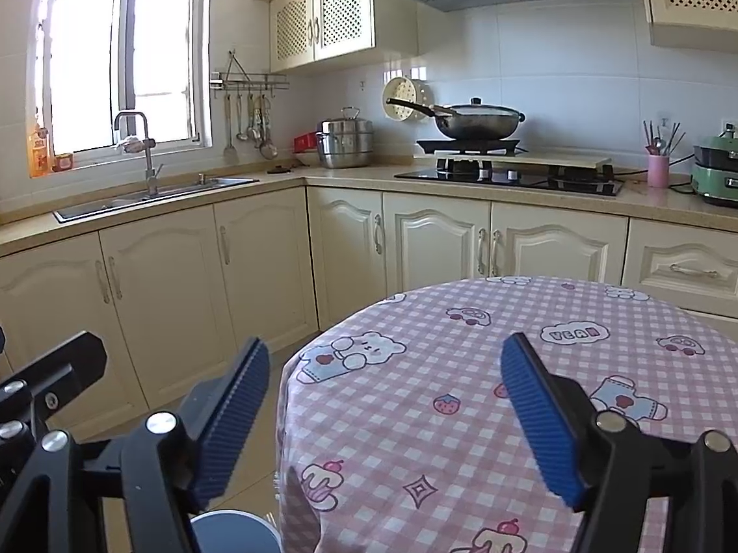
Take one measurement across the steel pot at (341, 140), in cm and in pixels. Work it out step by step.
Actual size: about 27.1 cm
Opposite edges: (316, 137), (372, 137)
Apparent size = 372 - 316 = 56 px
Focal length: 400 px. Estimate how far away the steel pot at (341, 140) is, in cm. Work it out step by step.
Distance from the camera = focal length * actual size / apparent size = 400 * 27.1 / 56 = 193.6 cm
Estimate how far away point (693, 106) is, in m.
1.074
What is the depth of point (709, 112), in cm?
103.9
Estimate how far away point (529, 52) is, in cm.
144.1
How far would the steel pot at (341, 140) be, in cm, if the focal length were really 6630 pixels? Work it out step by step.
Distance from the camera = focal length * actual size / apparent size = 6630 * 27.1 / 56 = 3208.4 cm
